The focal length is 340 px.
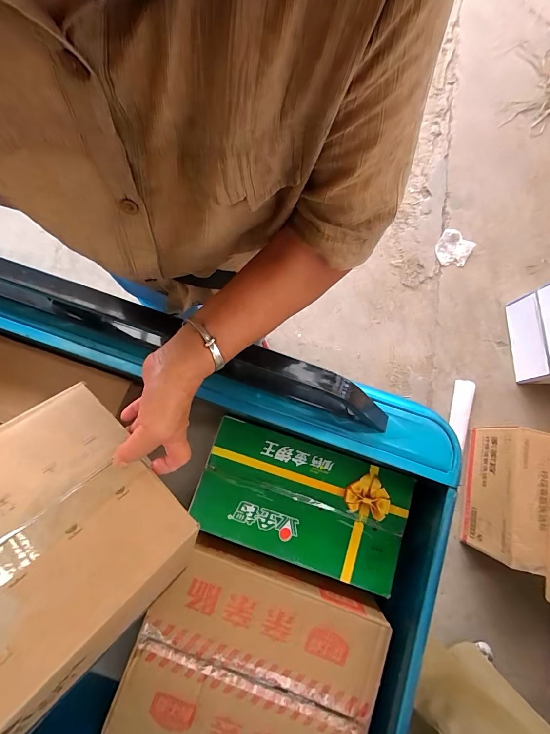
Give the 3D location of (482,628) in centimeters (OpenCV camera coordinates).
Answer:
(74.0, 93.1, 120.3)

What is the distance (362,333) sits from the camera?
4.155 feet

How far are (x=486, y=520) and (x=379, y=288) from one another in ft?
2.867

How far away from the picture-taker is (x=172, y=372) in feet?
0.971

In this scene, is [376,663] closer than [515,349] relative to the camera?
Yes

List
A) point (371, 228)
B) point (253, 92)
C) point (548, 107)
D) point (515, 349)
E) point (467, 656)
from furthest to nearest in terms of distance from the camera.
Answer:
point (548, 107) → point (515, 349) → point (467, 656) → point (371, 228) → point (253, 92)

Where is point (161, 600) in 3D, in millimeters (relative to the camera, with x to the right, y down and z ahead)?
(-209, 430, 622)

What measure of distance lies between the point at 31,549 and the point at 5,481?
7.1 centimetres

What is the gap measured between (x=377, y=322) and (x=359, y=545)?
32.96 inches

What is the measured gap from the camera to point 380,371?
123.3 centimetres

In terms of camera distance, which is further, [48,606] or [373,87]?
[48,606]

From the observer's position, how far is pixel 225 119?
0.616 ft

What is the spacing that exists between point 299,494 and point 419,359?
0.822 meters

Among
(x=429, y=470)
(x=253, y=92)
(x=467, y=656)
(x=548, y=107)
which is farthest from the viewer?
(x=548, y=107)

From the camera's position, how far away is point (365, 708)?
59.6 cm

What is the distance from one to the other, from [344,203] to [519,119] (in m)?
2.176

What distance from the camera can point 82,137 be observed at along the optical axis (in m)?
0.214

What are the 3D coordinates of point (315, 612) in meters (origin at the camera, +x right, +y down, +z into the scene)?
(0.075, 0.452, 0.623)

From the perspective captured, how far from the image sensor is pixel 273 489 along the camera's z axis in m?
0.677

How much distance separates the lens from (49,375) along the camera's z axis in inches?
26.53

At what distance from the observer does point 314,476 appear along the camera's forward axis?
27.00 inches

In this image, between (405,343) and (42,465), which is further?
(405,343)

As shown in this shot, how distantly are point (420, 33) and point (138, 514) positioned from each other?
40.7 cm
